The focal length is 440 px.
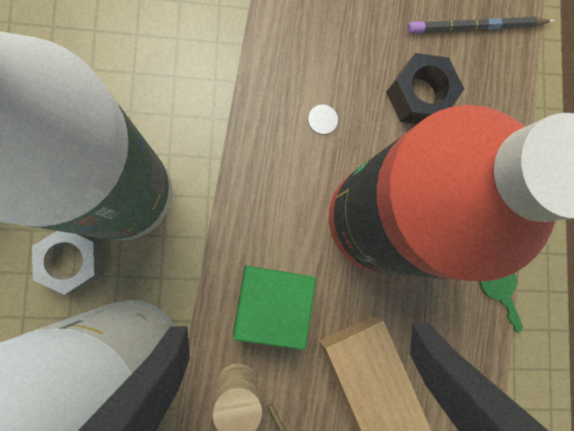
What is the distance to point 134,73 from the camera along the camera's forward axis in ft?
0.900

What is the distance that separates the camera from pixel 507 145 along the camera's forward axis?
0.430 ft

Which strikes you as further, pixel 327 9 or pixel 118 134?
pixel 327 9

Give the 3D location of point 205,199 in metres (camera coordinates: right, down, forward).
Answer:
(-0.050, -0.010, 0.272)

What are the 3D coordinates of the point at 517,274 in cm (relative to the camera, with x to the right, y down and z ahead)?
(15.3, 3.9, 29.0)

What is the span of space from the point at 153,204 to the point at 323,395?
15.3cm

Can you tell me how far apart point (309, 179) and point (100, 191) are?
15.5cm

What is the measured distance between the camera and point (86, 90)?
0.131 metres

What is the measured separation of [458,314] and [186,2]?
0.267 meters

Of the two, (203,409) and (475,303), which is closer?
(203,409)

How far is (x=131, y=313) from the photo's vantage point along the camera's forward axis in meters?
0.213

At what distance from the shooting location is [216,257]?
26.8cm

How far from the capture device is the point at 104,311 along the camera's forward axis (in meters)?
0.203

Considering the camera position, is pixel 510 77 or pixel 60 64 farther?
pixel 510 77

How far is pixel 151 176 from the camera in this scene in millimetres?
202

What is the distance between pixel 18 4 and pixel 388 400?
32.5cm

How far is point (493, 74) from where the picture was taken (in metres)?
0.302

